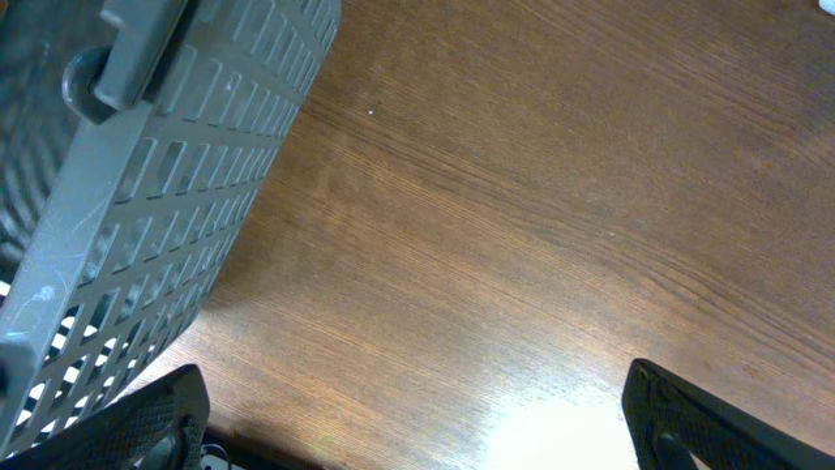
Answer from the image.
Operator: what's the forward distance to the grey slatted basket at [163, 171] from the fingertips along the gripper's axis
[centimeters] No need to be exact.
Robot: 11cm
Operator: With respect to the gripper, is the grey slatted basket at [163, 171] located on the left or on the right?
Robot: left
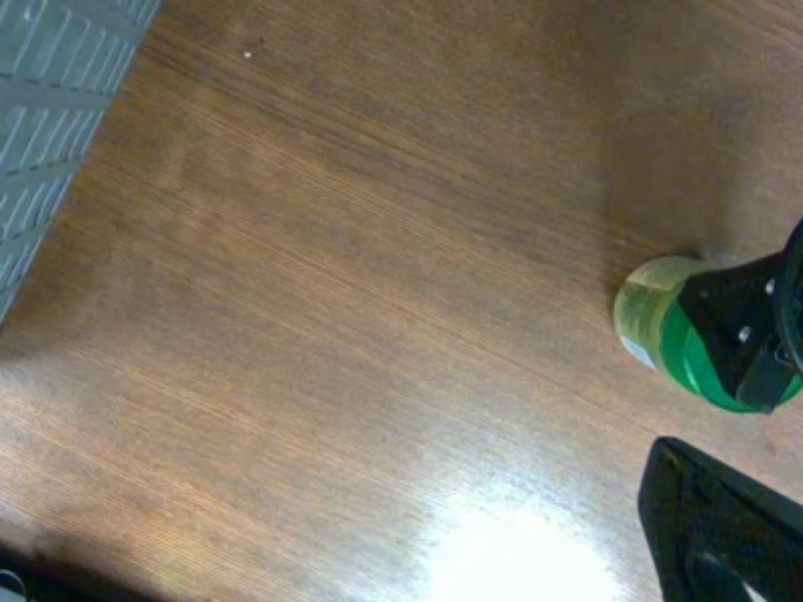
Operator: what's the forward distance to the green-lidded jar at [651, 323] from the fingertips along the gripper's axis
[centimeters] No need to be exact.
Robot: 22cm
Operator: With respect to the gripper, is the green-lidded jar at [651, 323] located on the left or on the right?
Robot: right
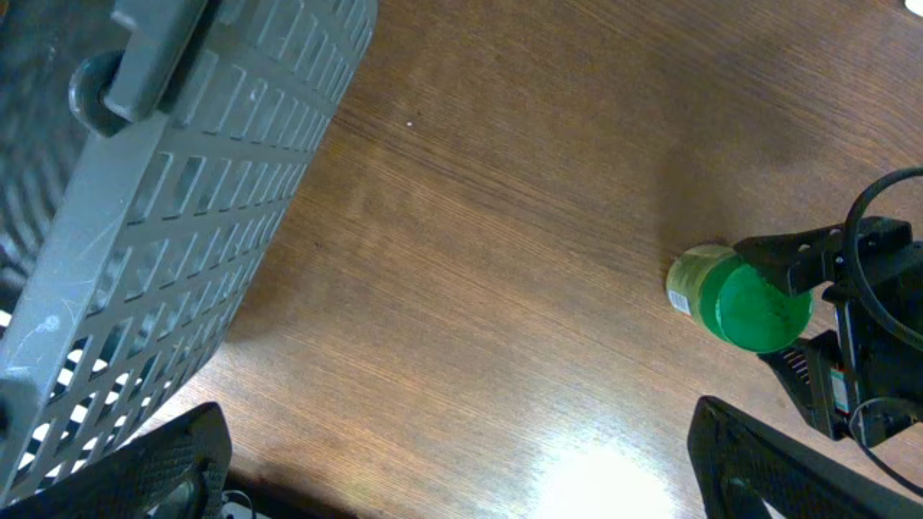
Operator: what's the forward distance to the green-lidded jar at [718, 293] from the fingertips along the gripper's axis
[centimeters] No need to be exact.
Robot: 20cm
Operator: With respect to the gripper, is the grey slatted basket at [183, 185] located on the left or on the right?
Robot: left
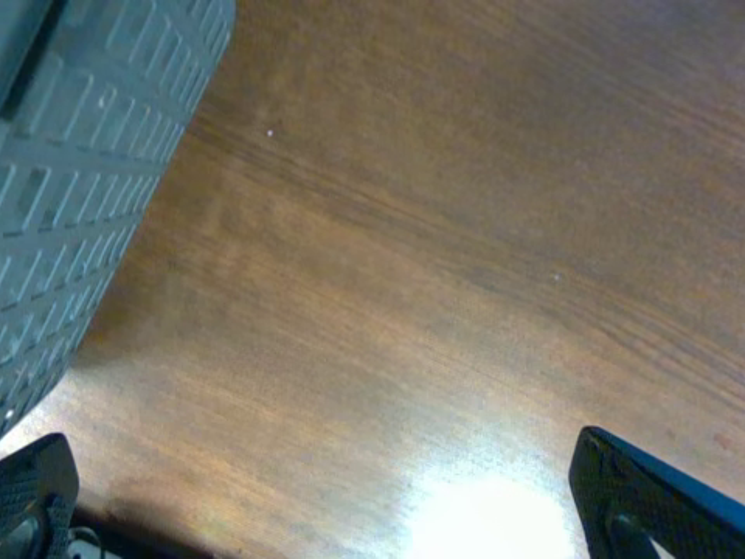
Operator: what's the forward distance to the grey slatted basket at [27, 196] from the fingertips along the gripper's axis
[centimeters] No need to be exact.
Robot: 10cm
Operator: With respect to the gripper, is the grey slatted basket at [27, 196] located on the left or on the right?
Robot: left
